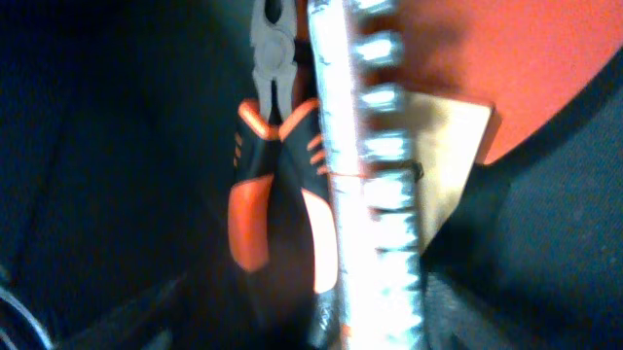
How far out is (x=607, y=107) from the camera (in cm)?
9.1

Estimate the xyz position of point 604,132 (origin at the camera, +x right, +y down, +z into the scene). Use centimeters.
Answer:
(8.8, -1.2, 9.4)

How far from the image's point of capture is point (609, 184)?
0.316 ft

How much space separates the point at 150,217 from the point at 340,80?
8.9 centimetres

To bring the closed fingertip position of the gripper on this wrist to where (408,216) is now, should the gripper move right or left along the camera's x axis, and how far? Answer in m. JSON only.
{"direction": "right", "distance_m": 0.028}

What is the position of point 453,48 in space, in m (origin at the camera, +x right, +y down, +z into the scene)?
(0.044, -0.038, 0.095)

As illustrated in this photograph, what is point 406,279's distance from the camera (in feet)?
0.294

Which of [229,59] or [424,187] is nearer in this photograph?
[424,187]

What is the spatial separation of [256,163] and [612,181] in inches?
4.52

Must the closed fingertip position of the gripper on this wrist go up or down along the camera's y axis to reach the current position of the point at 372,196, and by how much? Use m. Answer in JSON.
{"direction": "up", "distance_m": 0.029}

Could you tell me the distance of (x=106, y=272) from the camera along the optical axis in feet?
0.319

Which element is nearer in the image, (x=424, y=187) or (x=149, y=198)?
(x=424, y=187)

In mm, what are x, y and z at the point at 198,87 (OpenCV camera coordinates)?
(-46, -36, 131)

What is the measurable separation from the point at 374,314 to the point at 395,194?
0.123 feet

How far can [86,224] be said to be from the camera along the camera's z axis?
0.327ft

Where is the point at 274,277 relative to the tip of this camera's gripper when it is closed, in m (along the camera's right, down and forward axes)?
(-0.015, 0.010, 0.040)

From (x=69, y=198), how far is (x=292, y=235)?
0.255 feet

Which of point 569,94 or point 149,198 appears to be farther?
point 149,198

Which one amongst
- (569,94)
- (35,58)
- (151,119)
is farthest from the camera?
(151,119)

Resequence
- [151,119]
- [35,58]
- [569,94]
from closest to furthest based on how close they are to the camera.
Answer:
[569,94]
[35,58]
[151,119]

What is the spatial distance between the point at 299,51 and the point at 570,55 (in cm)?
7.9

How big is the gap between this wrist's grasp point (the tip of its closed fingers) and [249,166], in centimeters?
4.9

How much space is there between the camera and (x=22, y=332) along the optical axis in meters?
0.079

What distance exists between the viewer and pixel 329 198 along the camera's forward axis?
0.336ft

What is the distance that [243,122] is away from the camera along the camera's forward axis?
4.53 inches

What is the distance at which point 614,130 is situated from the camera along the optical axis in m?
0.092

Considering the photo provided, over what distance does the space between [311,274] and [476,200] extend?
6.8cm
